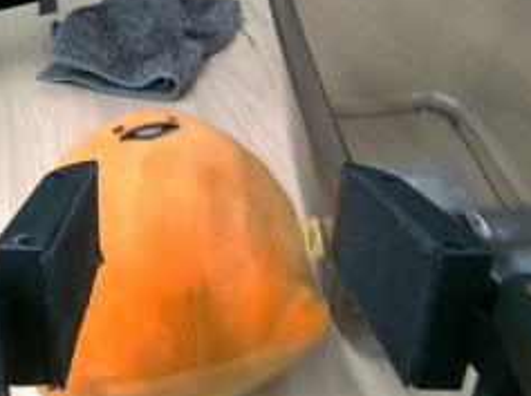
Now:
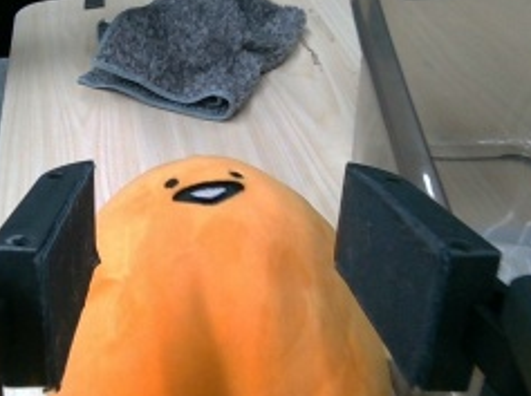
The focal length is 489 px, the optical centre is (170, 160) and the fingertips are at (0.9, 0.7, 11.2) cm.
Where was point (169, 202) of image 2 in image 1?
[115, 143]
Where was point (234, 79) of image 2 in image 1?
[178, 62]
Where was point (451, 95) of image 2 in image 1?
[369, 60]
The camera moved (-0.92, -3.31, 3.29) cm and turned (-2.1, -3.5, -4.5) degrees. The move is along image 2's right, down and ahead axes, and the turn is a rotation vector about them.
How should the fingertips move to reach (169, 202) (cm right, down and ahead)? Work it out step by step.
Same point in image 1: (115, 143)
Lens distortion: small
With the camera's turn undone = (115, 143) rotated by (2.1, 3.5, 4.5) degrees = (147, 122)
Parallax in y = 122 − 202 = -80 px
Pixels from centre = 122 − 160 = -38 px
Depth = (focal length × move down − pixels from centre × move ahead) / parallax = (489 × (-3.31) − (-38) × 3.29) / (-80) = (-1618.59 − (-125.02)) / (-80) = -1493.57 / (-80) = 18.7 cm
Right of the camera = (x − centre x) × depth / focal length = (169 − 170) × 18.7 / 489 = 0.0 cm
Down from the camera = (y − centre y) × depth / focal length = (202 − 160) × 18.7 / 489 = 1.6 cm
From the fingertips = (right, down, depth) − fingertips = (0.0, 1.6, 18.7) − (0.9, 0.7, 11.2) = (-0.9, 0.9, 7.5) cm
Would the fingertips close on that exact spot? no
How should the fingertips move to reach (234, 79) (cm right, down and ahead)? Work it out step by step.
Same point in image 1: (178, 62)
Lens distortion: small
With the camera's turn undone = (178, 62) rotated by (2.1, 3.5, 4.5) degrees = (217, 45)
Parallax in y = 45 − 79 = -34 px
Pixels from centre = 45 − 160 = -115 px
Depth = (focal length × move down − pixels from centre × move ahead) / parallax = (489 × (-3.31) − (-115) × 3.29) / (-34) = (-1618.59 − (-378.35)) / (-34) = -1240.24 / (-34) = 36.5 cm
Right of the camera = (x − centre x) × depth / focal length = (234 − 170) × 36.5 / 489 = 4.8 cm
Down from the camera = (y − centre y) × depth / focal length = (79 − 160) × 36.5 / 489 = -6.0 cm
From the fingertips = (right, down, depth) − fingertips = (4.8, -6.0, 36.5) − (0.9, 0.7, 11.2) = (3.9, -6.7, 25.3) cm
Would the fingertips close on that exact spot? no
